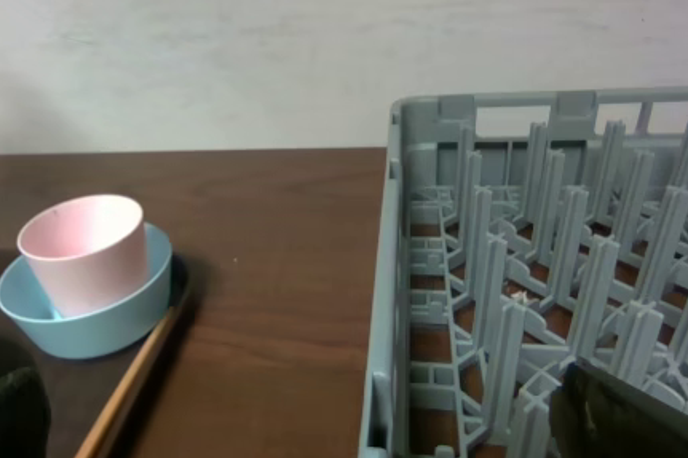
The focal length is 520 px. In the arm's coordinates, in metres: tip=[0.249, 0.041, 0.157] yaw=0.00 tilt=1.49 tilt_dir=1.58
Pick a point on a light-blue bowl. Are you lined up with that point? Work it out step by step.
Light-blue bowl: pixel (96, 334)
Where the gripper would land if it went straight down: below the picture
Gap right in the picture ≈ -0.139 m
Gap up in the picture ≈ 0.182 m
Picture right, in the arm's axes = (cos(yaw), sin(yaw)) = (cos(0.00), sin(0.00)) = (1.000, 0.000)
Picture up, in the arm's axes = (-sin(yaw), cos(yaw)) = (0.000, 1.000)
Move = gap right × picture right + gap up × picture up = -0.139 × (1.000, 0.000) + 0.182 × (0.000, 1.000) = (-0.139, 0.182) m
Goal = tip + move = (0.249, 0.041) + (-0.139, 0.182) = (0.110, 0.223) m
Distance to move = √((-0.139)² + 0.182²) = 0.229 m
Lined up (within 0.02 m)? 0.229 ≥ 0.02, so no
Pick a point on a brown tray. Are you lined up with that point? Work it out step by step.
Brown tray: pixel (93, 388)
Where the gripper would land if it went straight down: below the picture
Gap right in the picture ≈ -0.144 m
Gap up in the picture ≈ 0.165 m
Picture right, in the arm's axes = (cos(yaw), sin(yaw)) = (cos(0.00), sin(0.00)) = (1.000, 0.000)
Picture up, in the arm's axes = (-sin(yaw), cos(yaw)) = (0.000, 1.000)
Move = gap right × picture right + gap up × picture up = -0.144 × (1.000, 0.000) + 0.165 × (0.000, 1.000) = (-0.144, 0.165) m
Goal = tip + move = (0.249, 0.041) + (-0.144, 0.165) = (0.105, 0.206) m
Distance to move = √((-0.144)² + 0.165²) = 0.219 m
Lined up (within 0.02 m)? 0.219 ≥ 0.02, so no
